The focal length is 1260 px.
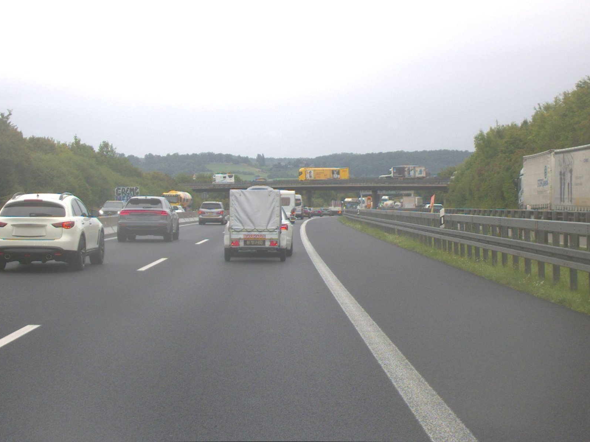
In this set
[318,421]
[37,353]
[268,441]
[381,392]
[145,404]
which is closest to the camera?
[268,441]

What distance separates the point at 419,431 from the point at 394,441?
12.2 inches

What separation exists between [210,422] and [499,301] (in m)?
11.4

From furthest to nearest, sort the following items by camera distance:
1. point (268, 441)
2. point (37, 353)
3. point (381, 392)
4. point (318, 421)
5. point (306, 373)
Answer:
point (37, 353) > point (306, 373) > point (381, 392) > point (318, 421) > point (268, 441)

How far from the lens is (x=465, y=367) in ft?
38.7

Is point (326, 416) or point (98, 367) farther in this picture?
point (98, 367)

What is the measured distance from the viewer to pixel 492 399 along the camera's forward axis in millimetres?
9894

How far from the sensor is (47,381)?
10578mm

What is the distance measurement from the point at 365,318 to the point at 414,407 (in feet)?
23.2

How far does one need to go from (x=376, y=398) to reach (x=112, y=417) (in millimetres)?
2118

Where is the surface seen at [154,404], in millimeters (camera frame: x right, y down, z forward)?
(-1041, 1356, 9371)

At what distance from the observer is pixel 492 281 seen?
24.4 m

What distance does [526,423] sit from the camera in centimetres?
881

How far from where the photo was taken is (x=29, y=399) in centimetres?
955

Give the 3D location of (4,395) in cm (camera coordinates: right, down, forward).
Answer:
(-223, 133, 966)

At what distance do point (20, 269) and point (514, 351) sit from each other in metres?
15.5

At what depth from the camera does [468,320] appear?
16.2 meters

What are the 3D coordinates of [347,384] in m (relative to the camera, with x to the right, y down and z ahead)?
(0.44, 1.35, 10.50)

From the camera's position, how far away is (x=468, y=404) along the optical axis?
31.1 ft

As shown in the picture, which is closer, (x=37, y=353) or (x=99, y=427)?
(x=99, y=427)

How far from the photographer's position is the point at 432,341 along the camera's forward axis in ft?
45.5

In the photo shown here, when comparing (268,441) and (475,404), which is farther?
(475,404)

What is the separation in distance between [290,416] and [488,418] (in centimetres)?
140
